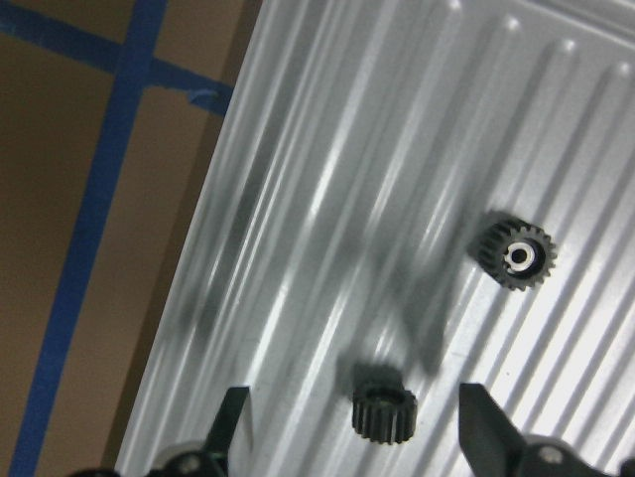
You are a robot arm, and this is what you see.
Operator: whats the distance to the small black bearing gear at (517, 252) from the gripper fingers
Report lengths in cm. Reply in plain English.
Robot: 7.5cm in a straight line.
